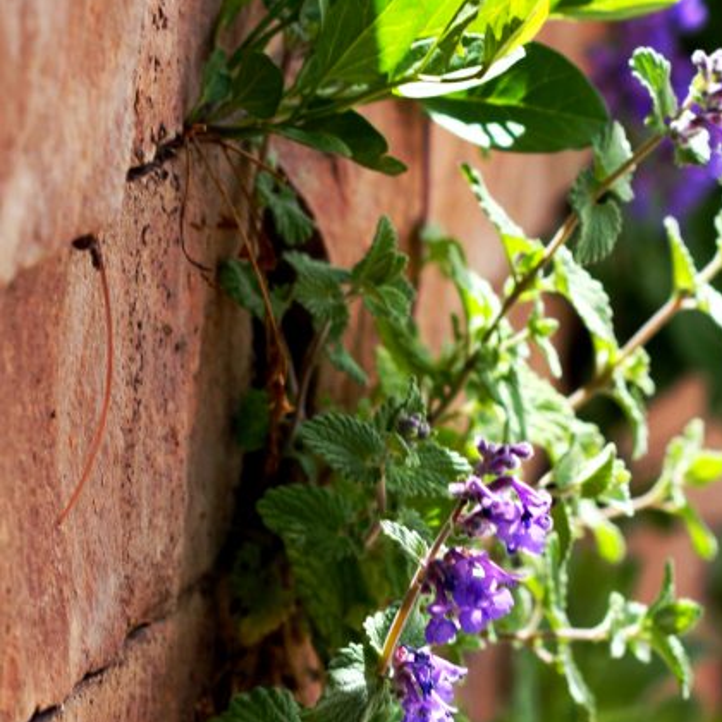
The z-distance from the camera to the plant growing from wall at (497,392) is 0.790 metres.
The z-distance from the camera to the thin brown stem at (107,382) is 0.707 metres.
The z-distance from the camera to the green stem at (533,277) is 0.778 metres.
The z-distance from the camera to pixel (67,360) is 0.688 metres.
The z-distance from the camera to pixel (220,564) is 0.791 metres.
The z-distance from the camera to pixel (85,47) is 0.652 metres.
